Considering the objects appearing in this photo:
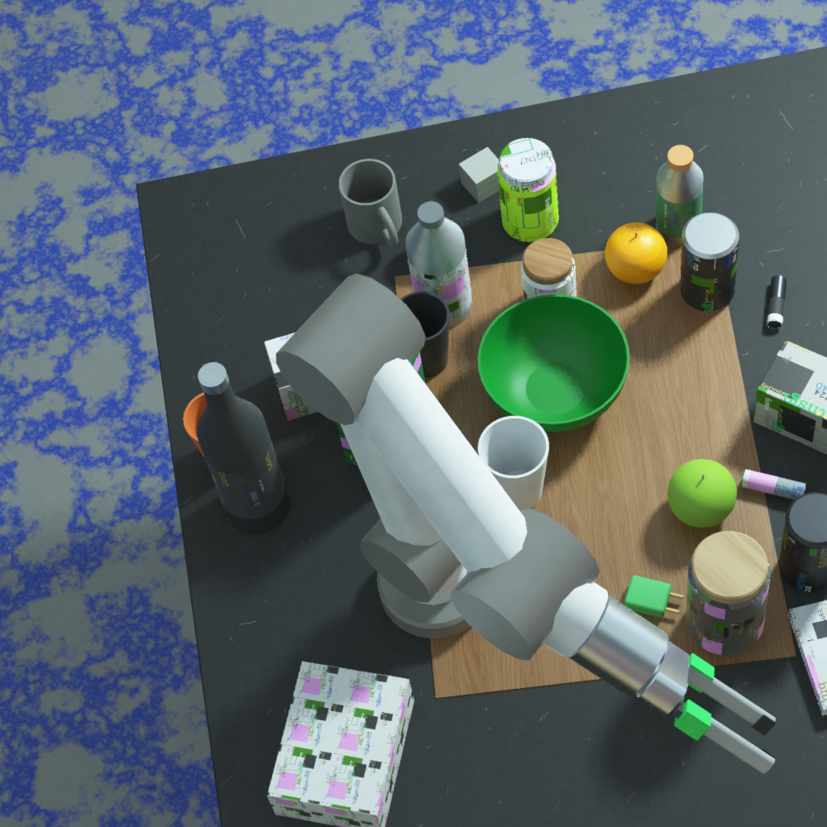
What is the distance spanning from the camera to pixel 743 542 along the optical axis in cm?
217.0

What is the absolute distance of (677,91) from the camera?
8.737 feet

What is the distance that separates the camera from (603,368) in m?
2.447

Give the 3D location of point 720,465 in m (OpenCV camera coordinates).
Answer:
(0.346, 0.058, 2.324)

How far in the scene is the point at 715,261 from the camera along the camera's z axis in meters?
2.394

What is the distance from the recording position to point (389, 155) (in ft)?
8.713

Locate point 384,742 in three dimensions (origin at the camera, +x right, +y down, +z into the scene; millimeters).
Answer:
(-30, 350, 2193)

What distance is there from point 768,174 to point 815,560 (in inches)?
23.02

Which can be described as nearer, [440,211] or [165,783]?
[440,211]

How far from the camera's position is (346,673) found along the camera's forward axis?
2.237 meters

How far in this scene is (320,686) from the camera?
7.322ft

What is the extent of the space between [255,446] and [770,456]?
0.602m

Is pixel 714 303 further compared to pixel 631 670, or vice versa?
pixel 714 303

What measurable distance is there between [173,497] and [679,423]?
1105mm

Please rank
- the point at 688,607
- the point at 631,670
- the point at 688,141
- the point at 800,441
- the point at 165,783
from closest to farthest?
the point at 631,670
the point at 688,607
the point at 800,441
the point at 688,141
the point at 165,783

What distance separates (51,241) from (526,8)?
944 millimetres

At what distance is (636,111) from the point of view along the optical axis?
2.653 meters
